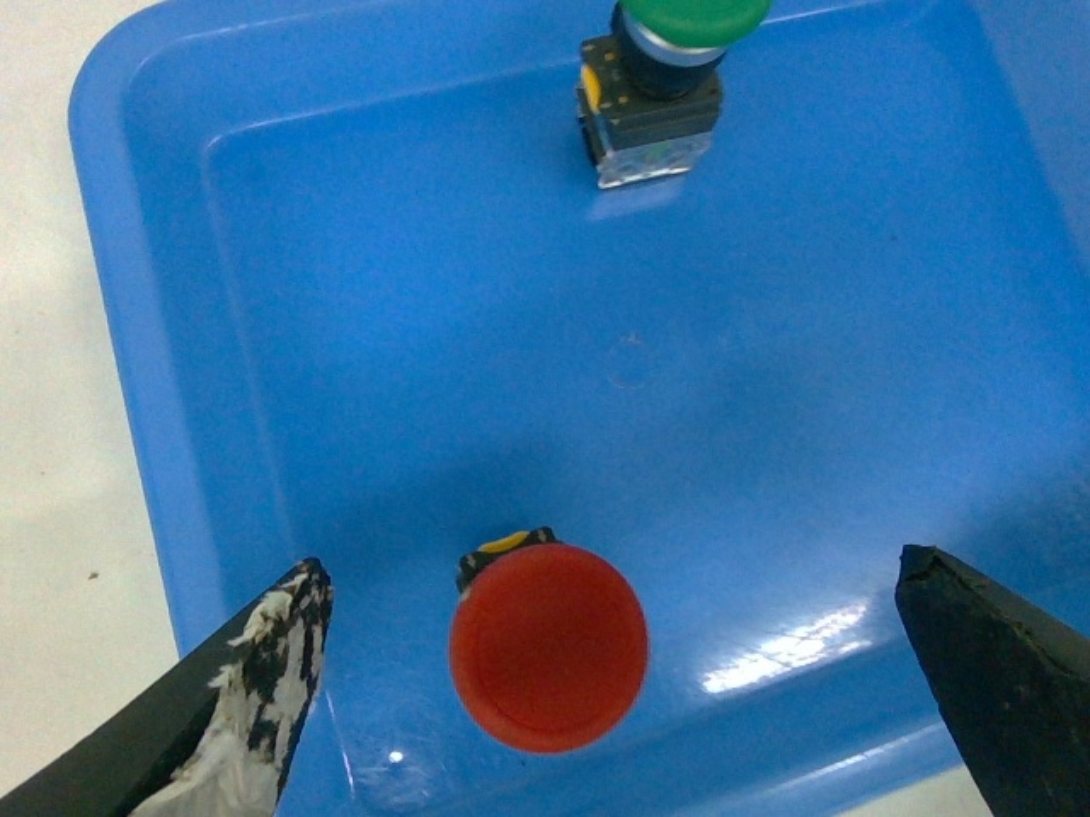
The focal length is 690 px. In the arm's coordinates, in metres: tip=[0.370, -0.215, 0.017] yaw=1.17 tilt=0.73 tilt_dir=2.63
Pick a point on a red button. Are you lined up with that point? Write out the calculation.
Red button: at (549, 644)
Spot straight below the gripper: (592, 579)
Error right in the image ≈ -0.009 m
Error up in the image ≈ -0.012 m
Image right, in the arm's axes = (cos(yaw), sin(yaw)) = (cos(1.17), sin(1.17)) = (0.390, 0.921)
Image up, in the arm's axes = (-sin(yaw), cos(yaw)) = (-0.921, 0.390)
Move = error right * image right + error up * image up = -0.009 * (0.390, 0.921) + (-0.012) * (-0.921, 0.390) = (0.008, -0.013) m
Target = tip + move = (0.370, -0.215) + (0.008, -0.013) = (0.378, -0.228) m
Length of the move = sqrt(0.008^2 + (-0.013)^2) = 0.015 m
Lined up (within 0.02 m)? 0.015 < 0.02, so yes
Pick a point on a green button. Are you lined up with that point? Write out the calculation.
Green button: at (668, 70)
Spot straight below the gripper: (592, 579)
Error right in the image ≈ 0.025 m
Error up in the image ≈ 0.123 m
Image right, in the arm's axes = (cos(yaw), sin(yaw)) = (cos(1.17), sin(1.17)) = (0.390, 0.921)
Image up, in the arm's axes = (-sin(yaw), cos(yaw)) = (-0.921, 0.390)
Move = error right * image right + error up * image up = 0.025 * (0.390, 0.921) + 0.123 * (-0.921, 0.390) = (-0.104, 0.071) m
Target = tip + move = (0.370, -0.215) + (-0.104, 0.071) = (0.266, -0.144) m
Length of the move = sqrt((-0.104)^2 + 0.071^2) = 0.126 m
Lined up (within 0.02 m)? 0.126 >= 0.02, so no
